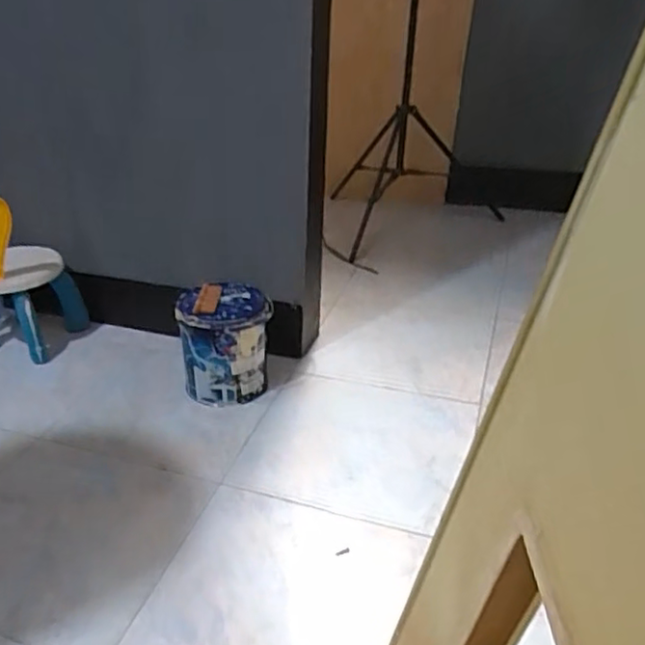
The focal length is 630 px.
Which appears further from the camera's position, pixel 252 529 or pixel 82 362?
pixel 82 362

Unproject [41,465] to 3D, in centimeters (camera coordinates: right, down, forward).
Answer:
(-52.6, 26.6, 109.8)

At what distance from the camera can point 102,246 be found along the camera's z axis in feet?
4.941

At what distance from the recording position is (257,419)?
4.106ft

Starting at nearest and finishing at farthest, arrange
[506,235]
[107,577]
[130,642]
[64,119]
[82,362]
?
[130,642] < [107,577] < [64,119] < [82,362] < [506,235]

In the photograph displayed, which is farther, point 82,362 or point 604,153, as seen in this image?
point 82,362

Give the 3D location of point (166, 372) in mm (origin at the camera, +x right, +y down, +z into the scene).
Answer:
(-356, 115, 1389)

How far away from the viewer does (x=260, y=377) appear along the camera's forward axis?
1323 mm

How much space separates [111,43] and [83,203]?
20.11 inches

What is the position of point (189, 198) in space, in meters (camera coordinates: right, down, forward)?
(-0.289, -0.257, 1.356)

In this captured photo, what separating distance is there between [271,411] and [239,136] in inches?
20.59

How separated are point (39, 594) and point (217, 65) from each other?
839mm

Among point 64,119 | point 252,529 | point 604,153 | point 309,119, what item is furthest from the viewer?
point 64,119

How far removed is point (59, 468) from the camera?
3.587ft

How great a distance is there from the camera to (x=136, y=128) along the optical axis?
3.907 feet

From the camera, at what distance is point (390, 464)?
3.823 feet

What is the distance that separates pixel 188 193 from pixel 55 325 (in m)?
0.629

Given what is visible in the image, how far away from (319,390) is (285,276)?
0.295 metres

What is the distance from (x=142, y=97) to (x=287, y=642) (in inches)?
35.75

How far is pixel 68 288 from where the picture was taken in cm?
160.7

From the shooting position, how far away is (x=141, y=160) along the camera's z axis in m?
1.270

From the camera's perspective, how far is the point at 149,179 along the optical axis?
1.326m

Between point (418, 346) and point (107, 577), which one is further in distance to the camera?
point (418, 346)
